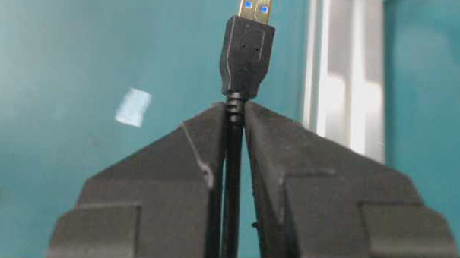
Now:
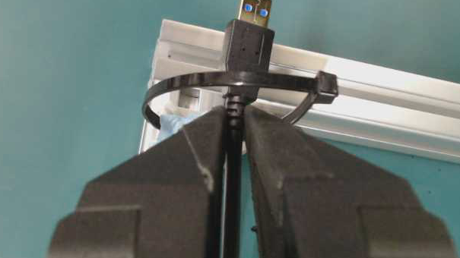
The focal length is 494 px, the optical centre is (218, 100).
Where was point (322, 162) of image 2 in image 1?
on the gripper
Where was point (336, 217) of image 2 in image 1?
on the gripper
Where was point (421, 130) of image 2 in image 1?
out of view
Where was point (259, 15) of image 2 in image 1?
moved
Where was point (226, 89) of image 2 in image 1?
moved
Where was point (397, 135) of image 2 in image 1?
out of view
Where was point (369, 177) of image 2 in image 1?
on the gripper
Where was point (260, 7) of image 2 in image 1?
moved
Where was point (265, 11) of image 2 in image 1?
moved
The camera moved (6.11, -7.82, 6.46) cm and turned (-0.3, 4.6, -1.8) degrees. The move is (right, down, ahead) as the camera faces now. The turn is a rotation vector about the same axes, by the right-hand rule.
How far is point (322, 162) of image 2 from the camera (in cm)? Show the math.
In image 1: it moves with the camera, so can't triangulate
Depth by eye ≈ 9.7 cm
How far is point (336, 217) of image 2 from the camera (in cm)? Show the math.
In image 1: it moves with the camera, so can't triangulate
Depth by eye ≈ 7.8 cm
